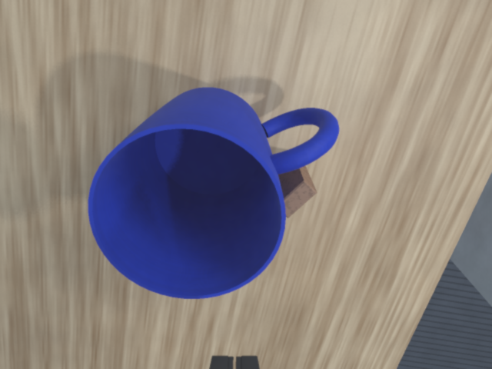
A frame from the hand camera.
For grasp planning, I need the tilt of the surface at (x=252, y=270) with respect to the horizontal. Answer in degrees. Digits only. 89
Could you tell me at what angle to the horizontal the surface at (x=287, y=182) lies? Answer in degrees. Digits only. 90
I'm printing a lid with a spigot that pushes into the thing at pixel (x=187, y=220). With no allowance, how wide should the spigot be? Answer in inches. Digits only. 3.2
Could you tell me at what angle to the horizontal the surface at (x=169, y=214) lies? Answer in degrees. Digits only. 88
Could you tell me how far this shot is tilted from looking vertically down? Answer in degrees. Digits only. 23
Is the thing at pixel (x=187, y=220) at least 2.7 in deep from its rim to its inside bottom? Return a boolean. True
